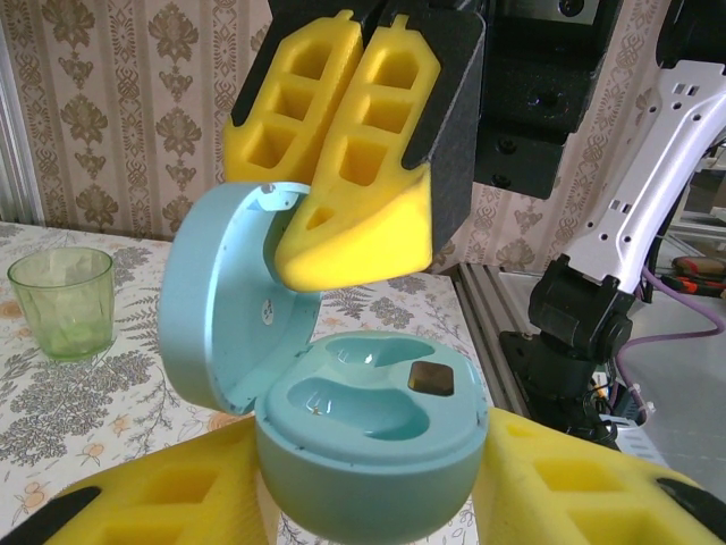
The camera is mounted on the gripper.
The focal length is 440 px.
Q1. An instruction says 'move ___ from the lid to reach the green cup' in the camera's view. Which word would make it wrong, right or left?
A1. right

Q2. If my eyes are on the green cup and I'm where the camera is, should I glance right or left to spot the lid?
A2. right

